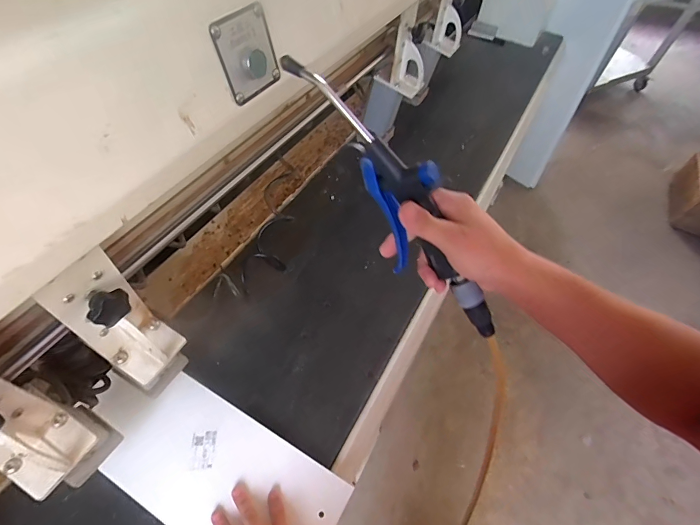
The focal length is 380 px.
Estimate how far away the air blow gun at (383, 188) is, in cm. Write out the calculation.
Edge pixels: (283, 56), (493, 335)
Actual size ≈ 33.3 cm
Size in pixels = √((493 − 283)² + (335 − 56)²) = 349 px
Distance = focal length × actual size ÷ size in pixels = 380 × 33.3 ÷ 349 = 36.3 cm
